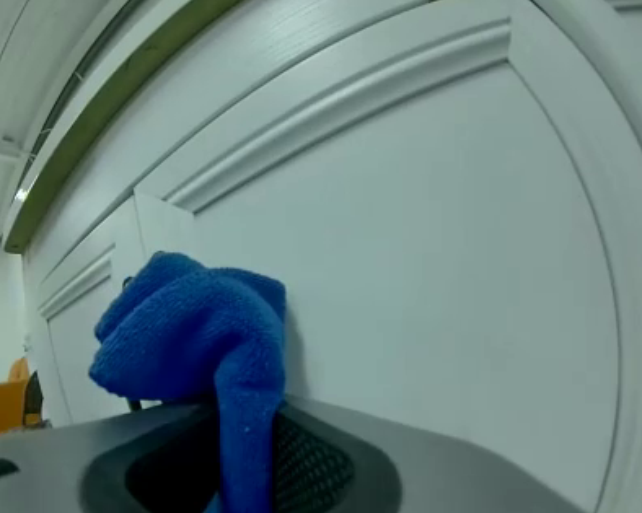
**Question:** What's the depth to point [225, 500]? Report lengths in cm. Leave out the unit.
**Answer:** 6.8

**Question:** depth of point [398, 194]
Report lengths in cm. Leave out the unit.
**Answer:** 11.3

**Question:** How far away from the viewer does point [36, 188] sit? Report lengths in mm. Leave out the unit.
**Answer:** 161

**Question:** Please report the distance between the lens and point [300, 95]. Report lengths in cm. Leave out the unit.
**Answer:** 12.1

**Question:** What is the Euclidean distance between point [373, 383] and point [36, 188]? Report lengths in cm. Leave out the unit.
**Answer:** 38.4

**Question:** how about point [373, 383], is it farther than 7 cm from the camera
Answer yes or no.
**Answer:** yes

